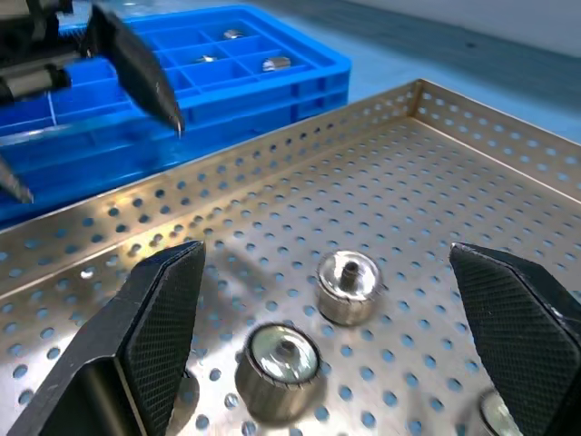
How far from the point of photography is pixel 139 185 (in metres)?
0.21

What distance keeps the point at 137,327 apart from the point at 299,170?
24.1cm

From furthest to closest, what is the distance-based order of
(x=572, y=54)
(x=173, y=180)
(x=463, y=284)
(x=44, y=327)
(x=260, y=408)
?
(x=572, y=54), (x=173, y=180), (x=44, y=327), (x=260, y=408), (x=463, y=284)

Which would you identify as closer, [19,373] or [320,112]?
[19,373]

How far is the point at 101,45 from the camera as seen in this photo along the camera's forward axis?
0.572 feet

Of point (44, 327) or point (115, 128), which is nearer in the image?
point (44, 327)

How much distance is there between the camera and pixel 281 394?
14.6cm

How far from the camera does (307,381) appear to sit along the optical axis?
146 mm

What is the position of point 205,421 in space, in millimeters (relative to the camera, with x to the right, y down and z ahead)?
(-35, 90, 159)

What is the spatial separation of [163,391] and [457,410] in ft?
0.49

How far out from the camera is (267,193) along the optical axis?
0.27 metres

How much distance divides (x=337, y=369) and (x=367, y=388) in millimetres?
16

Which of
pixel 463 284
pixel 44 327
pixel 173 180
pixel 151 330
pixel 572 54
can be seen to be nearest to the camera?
pixel 151 330

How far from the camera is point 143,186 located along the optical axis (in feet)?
0.71

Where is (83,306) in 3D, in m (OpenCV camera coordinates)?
(-0.110, 0.048, 0.197)

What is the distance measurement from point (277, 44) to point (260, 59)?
2.9cm

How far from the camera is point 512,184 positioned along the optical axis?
0.927 ft

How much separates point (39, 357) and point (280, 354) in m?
0.12

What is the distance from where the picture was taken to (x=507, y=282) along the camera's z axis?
0.07m

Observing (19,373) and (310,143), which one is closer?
(19,373)

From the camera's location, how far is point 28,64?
0.533ft

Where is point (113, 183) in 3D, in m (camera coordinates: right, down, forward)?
(-0.120, -0.026, 0.253)

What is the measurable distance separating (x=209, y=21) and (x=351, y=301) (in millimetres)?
401
